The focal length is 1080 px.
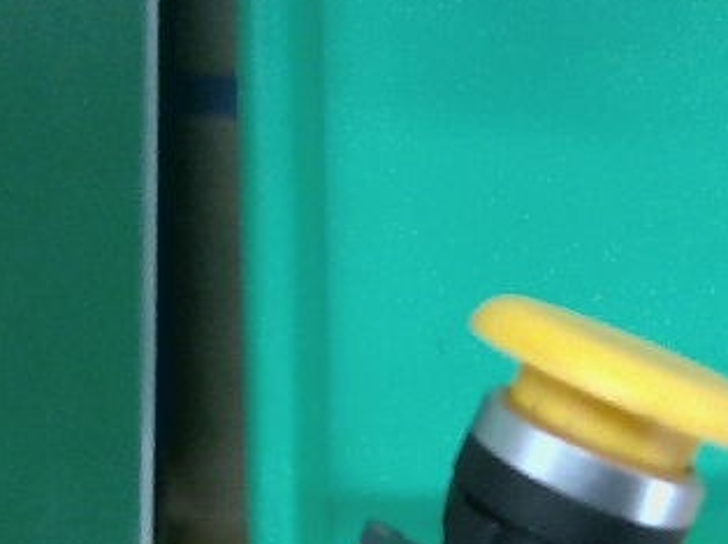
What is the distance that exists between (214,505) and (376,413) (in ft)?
0.15

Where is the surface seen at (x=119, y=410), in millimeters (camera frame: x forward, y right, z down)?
(184, -42, 24)

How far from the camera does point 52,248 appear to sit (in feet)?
0.59

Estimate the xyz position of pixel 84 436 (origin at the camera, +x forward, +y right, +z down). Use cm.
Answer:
(18.3, -4.8, 2.8)

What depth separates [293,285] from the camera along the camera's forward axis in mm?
236

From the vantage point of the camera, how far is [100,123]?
17.9 cm

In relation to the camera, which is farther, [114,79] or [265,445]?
[265,445]

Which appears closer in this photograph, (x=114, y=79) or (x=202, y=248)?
(x=114, y=79)

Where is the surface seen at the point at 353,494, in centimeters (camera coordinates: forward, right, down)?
(26.4, -0.3, 5.5)

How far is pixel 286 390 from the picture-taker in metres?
0.23

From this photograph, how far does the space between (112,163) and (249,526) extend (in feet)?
0.31

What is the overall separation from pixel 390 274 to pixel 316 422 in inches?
1.57

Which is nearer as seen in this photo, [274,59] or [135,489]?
[135,489]

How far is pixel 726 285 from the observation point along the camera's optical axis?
10.77 inches

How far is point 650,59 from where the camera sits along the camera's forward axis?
0.868 ft

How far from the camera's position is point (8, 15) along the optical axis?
0.17 metres

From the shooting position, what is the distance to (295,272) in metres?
0.24

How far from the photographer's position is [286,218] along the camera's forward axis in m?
0.23

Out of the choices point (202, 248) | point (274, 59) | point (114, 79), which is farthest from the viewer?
point (202, 248)

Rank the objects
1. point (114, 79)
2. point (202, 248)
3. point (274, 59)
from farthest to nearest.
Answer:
point (202, 248), point (274, 59), point (114, 79)

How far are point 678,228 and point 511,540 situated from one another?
16.9 centimetres

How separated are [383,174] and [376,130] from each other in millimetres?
10

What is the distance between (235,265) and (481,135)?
0.07 m
